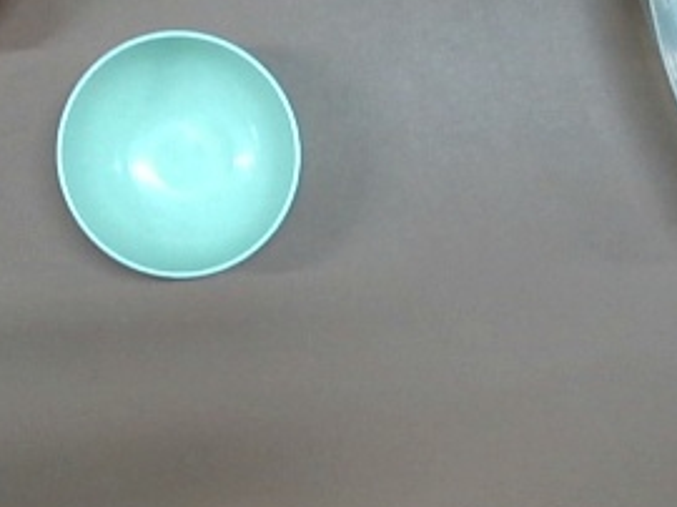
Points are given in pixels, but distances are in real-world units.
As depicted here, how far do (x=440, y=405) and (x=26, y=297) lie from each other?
0.867 feet

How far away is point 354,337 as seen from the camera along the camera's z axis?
1.963 feet

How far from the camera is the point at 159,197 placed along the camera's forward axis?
578mm

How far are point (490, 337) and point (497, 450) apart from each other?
7.2 centimetres

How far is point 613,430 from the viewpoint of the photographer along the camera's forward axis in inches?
23.83

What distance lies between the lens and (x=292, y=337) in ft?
1.960

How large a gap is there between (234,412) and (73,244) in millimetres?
143

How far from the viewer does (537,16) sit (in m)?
0.584

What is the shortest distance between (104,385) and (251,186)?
0.155m

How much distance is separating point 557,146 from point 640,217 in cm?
6.6

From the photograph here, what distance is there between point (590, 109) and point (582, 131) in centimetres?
1.4

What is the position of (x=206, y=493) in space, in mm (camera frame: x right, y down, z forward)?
(-83, 151, 602)

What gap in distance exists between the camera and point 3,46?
0.579 m

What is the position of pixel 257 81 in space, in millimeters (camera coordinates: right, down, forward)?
(-46, -96, 552)

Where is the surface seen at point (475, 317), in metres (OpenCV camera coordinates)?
(0.083, 0.040, 0.598)

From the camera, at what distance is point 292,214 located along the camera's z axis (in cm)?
59.2

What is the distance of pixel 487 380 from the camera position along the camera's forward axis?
601 millimetres

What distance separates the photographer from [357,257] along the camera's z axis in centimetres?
59.5
